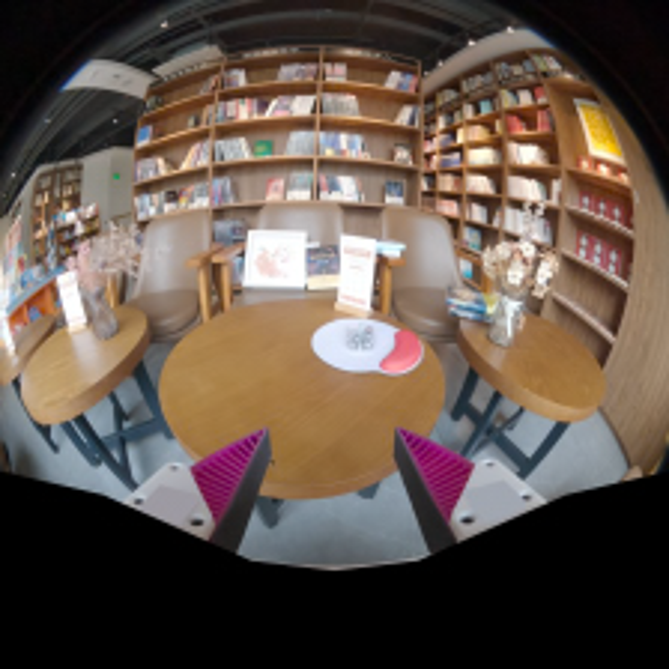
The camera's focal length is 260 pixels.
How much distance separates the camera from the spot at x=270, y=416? about 39.8 cm
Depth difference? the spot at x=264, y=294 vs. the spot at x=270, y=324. about 45.2 cm
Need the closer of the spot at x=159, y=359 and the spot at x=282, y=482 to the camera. the spot at x=282, y=482
